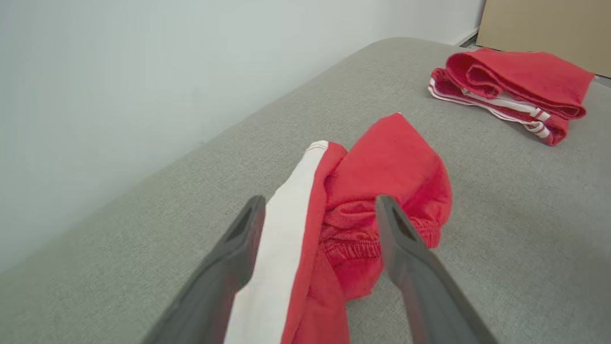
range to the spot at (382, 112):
37 cm
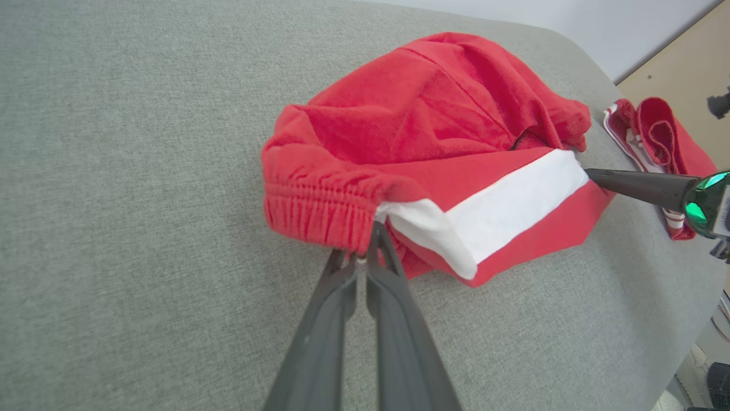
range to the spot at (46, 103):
13 cm
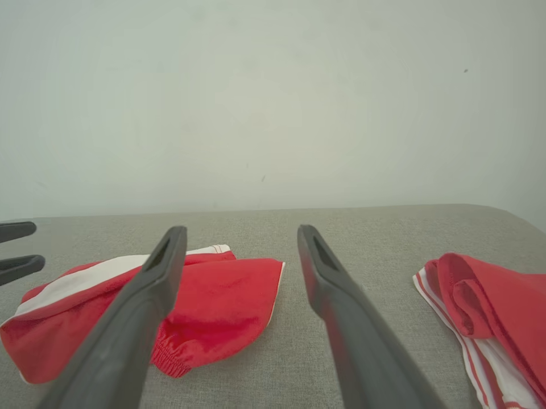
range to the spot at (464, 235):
40 cm
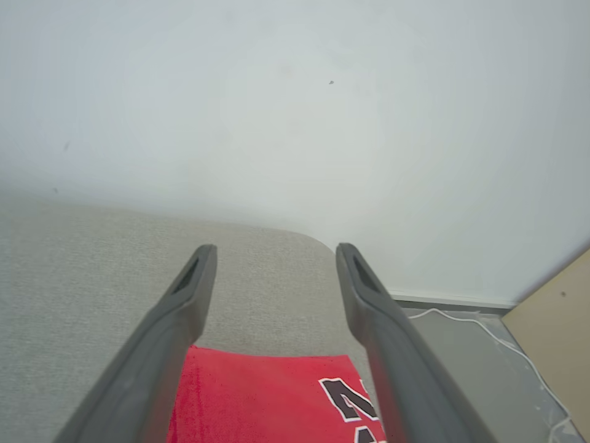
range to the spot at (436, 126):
52 cm
